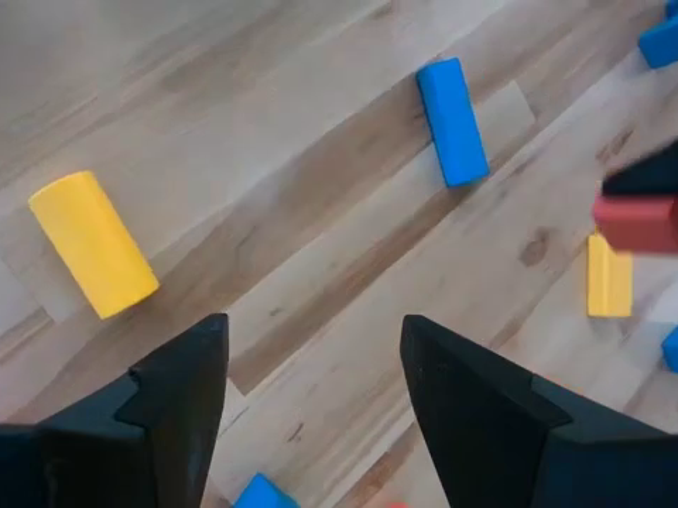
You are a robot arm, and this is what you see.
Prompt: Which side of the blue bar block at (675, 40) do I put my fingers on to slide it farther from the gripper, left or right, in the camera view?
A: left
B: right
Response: A

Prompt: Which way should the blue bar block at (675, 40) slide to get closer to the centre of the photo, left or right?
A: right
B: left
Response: B

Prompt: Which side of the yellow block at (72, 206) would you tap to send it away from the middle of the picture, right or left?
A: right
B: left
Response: A

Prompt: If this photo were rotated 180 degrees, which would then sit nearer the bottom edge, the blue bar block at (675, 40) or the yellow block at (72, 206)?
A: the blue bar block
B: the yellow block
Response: A

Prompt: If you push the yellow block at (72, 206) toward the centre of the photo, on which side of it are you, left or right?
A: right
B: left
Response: B

